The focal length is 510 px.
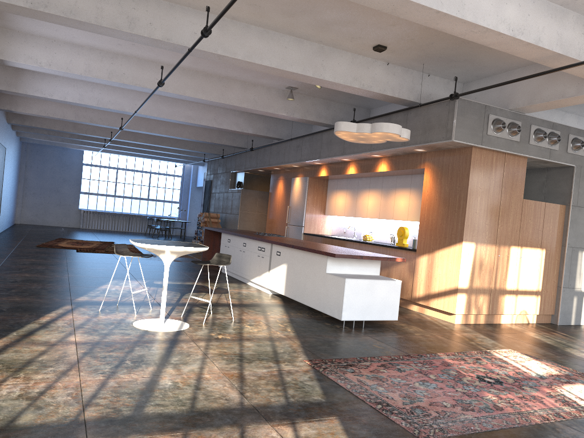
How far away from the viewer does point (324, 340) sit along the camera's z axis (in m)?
5.83

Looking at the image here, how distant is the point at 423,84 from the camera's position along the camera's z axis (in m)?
8.33

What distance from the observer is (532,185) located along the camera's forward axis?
9277 millimetres

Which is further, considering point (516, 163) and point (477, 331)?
point (516, 163)

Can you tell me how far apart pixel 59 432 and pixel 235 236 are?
25.6 ft

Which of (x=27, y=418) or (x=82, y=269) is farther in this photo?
(x=82, y=269)

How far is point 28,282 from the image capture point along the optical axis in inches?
304

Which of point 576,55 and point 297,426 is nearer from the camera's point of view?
point 297,426

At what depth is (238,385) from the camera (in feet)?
13.1

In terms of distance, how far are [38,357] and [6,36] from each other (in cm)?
632

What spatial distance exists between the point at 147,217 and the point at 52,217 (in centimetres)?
413

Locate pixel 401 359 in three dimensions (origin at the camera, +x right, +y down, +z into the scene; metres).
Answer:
(0.93, 1.35, 5.30)

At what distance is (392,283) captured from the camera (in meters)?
6.88

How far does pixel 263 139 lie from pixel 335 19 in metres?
10.00

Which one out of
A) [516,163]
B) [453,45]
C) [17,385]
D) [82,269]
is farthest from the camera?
[82,269]

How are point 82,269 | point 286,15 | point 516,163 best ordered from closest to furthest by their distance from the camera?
point 286,15 < point 516,163 < point 82,269

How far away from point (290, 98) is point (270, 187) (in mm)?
4996

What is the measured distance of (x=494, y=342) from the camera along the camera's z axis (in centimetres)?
664

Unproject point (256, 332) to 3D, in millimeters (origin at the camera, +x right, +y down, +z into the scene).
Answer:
(-664, 1196, 5878)

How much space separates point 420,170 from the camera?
903cm

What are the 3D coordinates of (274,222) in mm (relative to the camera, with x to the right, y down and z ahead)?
(-1122, -225, 14352)

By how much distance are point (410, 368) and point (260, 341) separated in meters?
1.62

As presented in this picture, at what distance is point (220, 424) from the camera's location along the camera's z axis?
3.25 meters
